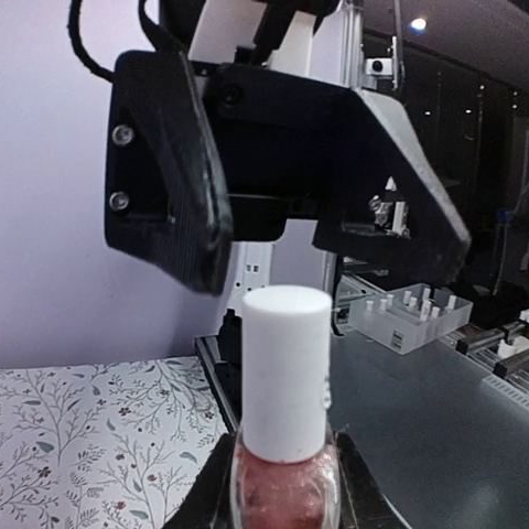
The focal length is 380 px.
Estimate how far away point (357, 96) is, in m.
0.127
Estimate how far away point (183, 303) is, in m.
0.703
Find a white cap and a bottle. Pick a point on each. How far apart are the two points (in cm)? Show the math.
White cap: pixel (284, 319), depth ≈ 5.8 cm
Bottle: pixel (284, 474), depth ≈ 6.2 cm
Difference across the image ≈ 3.0 cm
Depth difference = 6.2 - 5.8 = 0.4 cm
Straight-line distance = √(difference across the image² + depth difference²) = √(3.0² + 0.4²) = 3.0 cm
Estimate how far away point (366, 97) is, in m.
0.127
